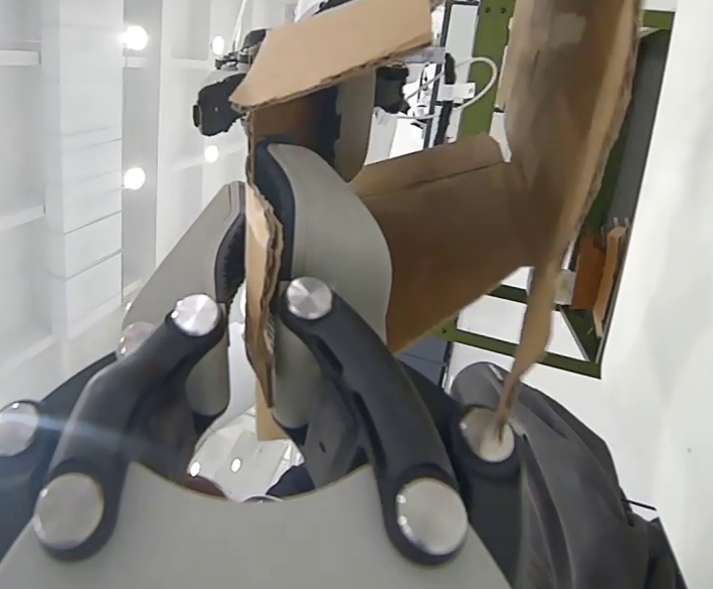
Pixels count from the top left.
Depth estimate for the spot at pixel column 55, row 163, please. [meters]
3.456 m

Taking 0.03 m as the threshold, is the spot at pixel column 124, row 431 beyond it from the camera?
yes

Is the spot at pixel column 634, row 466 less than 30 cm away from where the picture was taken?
no

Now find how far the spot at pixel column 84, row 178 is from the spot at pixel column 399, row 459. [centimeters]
443.8 cm

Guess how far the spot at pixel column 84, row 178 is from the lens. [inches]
145.8 in

